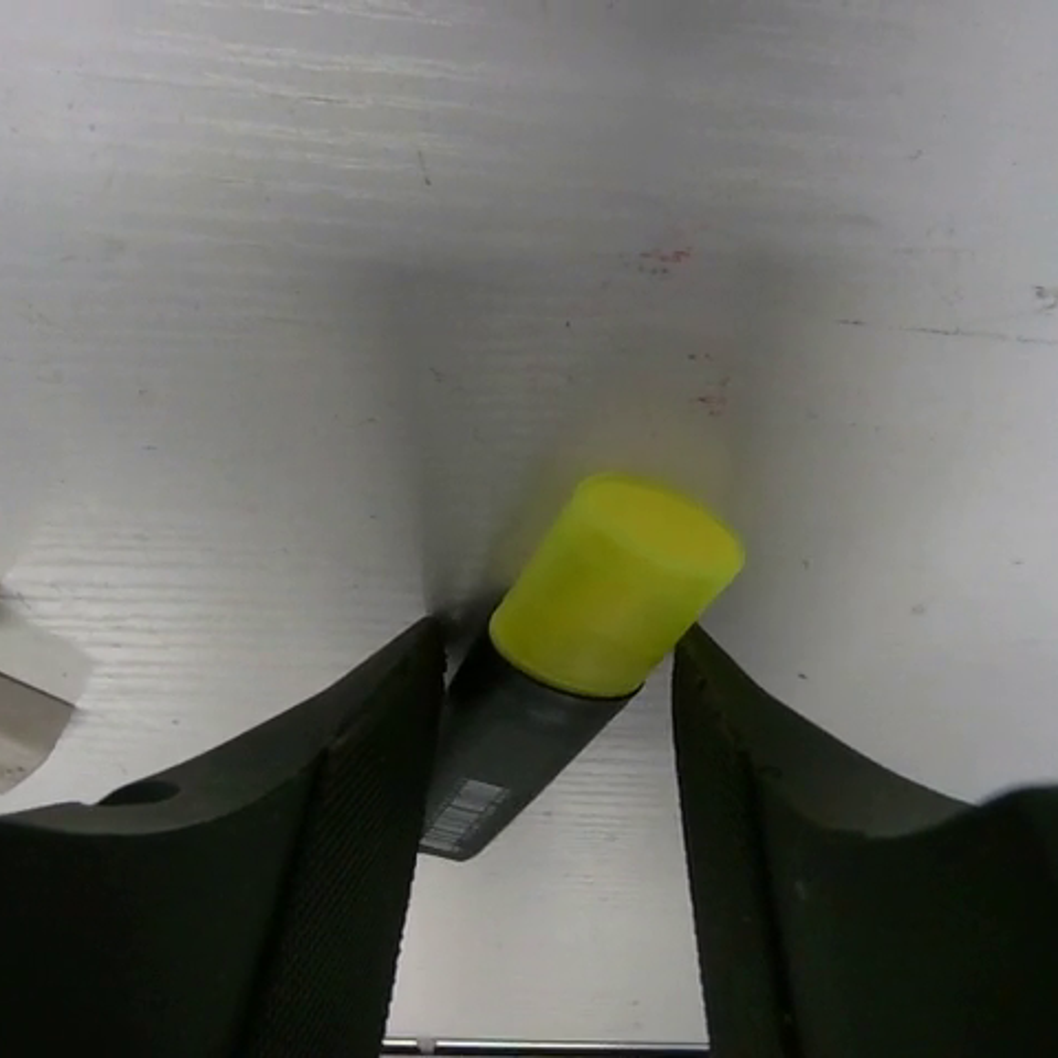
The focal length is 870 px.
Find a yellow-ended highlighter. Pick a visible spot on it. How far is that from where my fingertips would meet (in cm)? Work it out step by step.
Where the fingertips would meet: pixel (556, 638), depth ≈ 14.9 cm
Yellow-ended highlighter: pixel (629, 563), depth ≈ 11.6 cm
Forward = object depth − fingertip depth = 11.6 − 14.9 = -3.3 cm
Right of the fingertips ≈ 1.1 cm
Down from the fingertips ≈ -1.4 cm
Total distance = √(forward² + right² + down²) = √((-3.3)² + 1.1² + (-1.4)²) = 3.7 cm
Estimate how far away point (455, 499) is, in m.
0.125
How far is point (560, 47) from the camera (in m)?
0.084
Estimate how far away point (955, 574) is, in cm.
13.6
